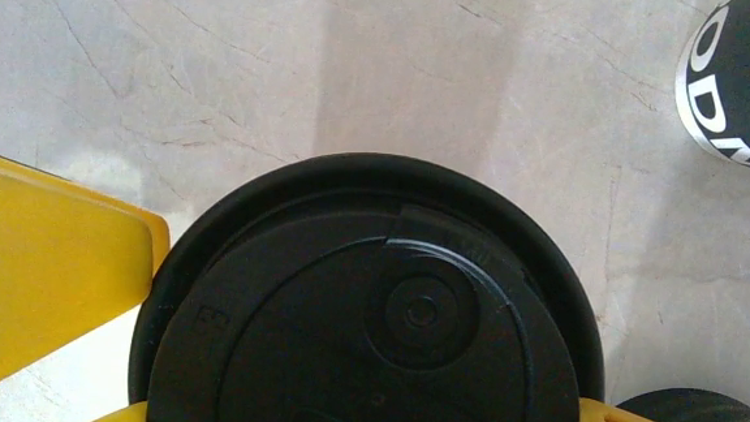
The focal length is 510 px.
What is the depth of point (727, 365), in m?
0.20
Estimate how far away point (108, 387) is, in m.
0.22
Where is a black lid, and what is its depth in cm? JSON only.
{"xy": [356, 330], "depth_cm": 8.0}
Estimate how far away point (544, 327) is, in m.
0.08
